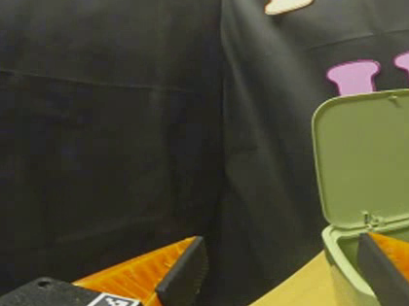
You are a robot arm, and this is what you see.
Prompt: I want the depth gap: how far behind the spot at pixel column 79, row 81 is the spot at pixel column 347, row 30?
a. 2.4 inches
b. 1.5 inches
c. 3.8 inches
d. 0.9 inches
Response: c. 3.8 inches

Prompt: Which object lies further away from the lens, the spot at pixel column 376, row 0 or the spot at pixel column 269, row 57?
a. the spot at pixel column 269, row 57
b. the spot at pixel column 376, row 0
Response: a. the spot at pixel column 269, row 57

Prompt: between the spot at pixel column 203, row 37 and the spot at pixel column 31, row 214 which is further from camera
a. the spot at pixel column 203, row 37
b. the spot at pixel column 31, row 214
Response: a. the spot at pixel column 203, row 37

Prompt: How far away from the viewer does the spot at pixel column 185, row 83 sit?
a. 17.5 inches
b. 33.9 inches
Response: b. 33.9 inches

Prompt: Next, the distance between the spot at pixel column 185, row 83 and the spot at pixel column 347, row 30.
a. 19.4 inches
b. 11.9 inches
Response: a. 19.4 inches

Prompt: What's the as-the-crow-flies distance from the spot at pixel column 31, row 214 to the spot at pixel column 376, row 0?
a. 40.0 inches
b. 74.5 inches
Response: a. 40.0 inches

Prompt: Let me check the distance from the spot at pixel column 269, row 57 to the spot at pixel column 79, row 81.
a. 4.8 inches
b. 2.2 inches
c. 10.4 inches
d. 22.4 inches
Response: d. 22.4 inches

